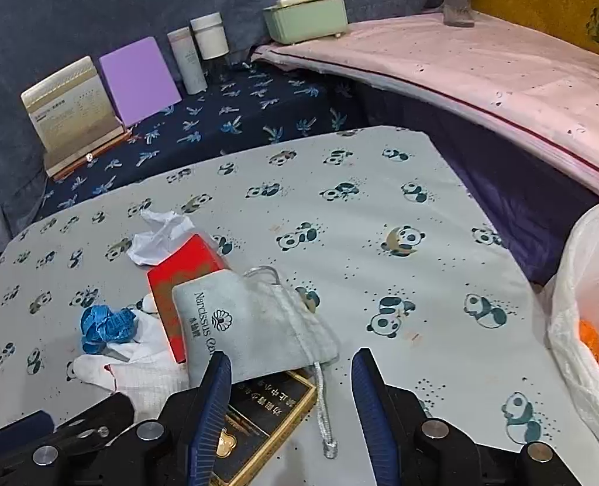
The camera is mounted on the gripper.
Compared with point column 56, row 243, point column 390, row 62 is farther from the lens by 11.1 cm.
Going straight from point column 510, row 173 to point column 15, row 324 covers 75.8 cm.
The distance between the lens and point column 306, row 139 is 46.3 cm.
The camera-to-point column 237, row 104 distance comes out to 73.9 cm.
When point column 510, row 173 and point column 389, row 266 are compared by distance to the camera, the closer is point column 389, row 266.
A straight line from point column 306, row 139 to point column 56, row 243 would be 37.2 cm long.
